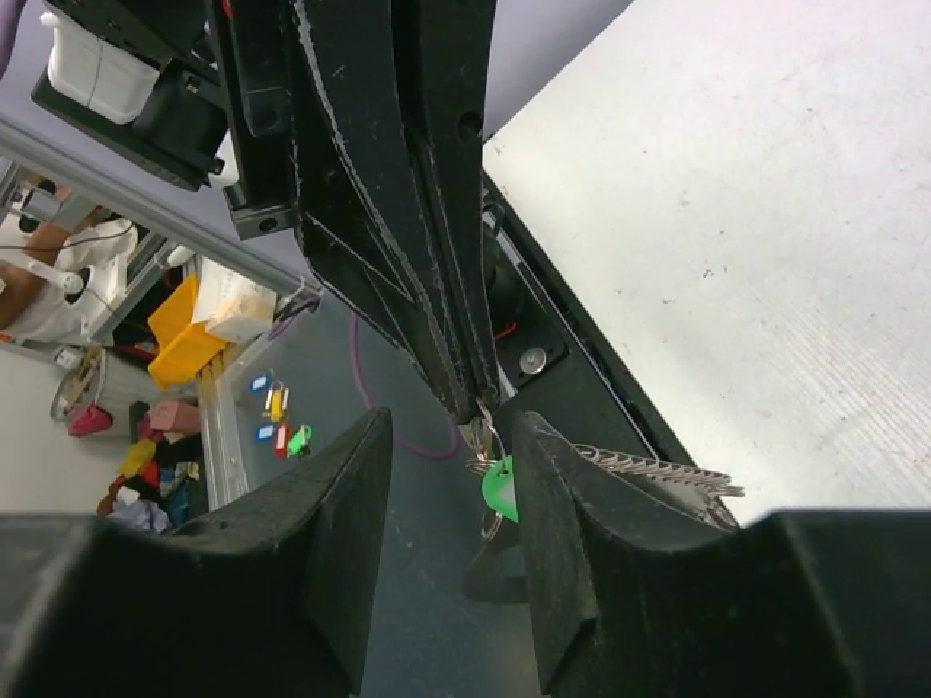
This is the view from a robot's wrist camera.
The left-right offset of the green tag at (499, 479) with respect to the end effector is 0.5 inches right.
